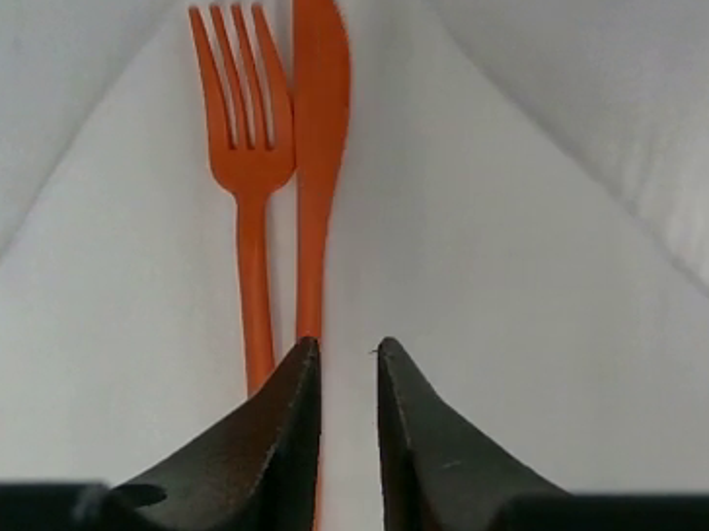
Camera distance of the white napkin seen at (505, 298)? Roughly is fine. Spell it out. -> Two hundred two millimetres
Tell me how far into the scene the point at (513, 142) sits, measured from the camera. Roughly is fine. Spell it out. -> One hundred ninety-two millimetres
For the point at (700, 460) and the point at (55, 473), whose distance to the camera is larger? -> The point at (55, 473)
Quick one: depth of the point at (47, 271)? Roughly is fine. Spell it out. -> Two hundred twenty millimetres
